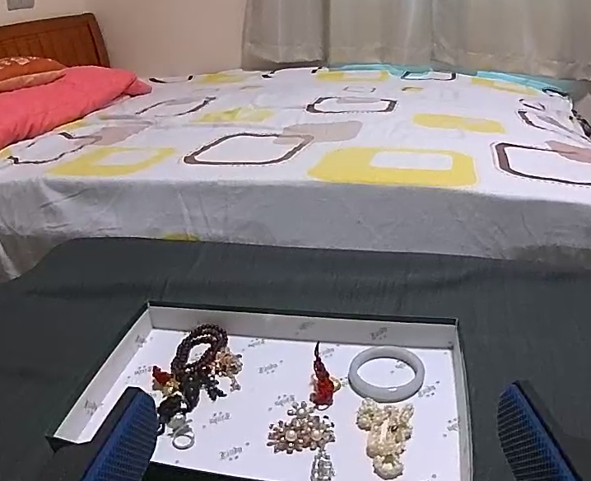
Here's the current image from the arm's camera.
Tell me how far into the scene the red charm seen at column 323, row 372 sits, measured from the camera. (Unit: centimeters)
43.7 cm
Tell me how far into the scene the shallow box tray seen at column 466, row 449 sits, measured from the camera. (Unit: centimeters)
33.8 cm
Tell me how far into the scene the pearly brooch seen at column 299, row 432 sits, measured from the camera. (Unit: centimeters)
39.0 cm
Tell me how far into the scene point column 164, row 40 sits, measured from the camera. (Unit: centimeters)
224.2 cm
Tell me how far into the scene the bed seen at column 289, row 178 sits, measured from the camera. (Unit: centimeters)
76.6 cm
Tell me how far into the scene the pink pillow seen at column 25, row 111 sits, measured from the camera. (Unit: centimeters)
135.1 cm
